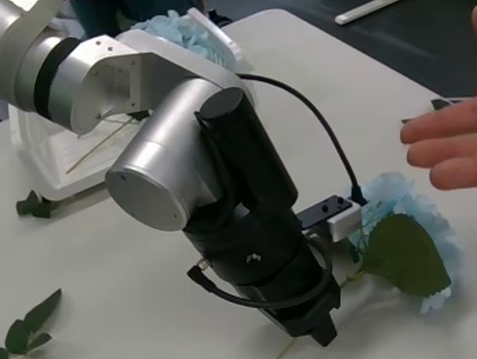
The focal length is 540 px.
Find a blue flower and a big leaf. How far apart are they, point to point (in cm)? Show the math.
Blue flower: at (382, 198), depth ≈ 56.7 cm
Big leaf: at (403, 253), depth ≈ 52.0 cm
Difference across the image ≈ 5.7 cm
Depth difference = 56.7 - 52.0 = 4.7 cm
Total distance = sqrt(difference across the image^2 + depth difference^2) = sqrt(5.7^2 + 4.7^2) = 7.4 cm
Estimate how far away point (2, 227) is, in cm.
84.9
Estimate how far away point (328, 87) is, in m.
0.916
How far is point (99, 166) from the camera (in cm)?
82.8
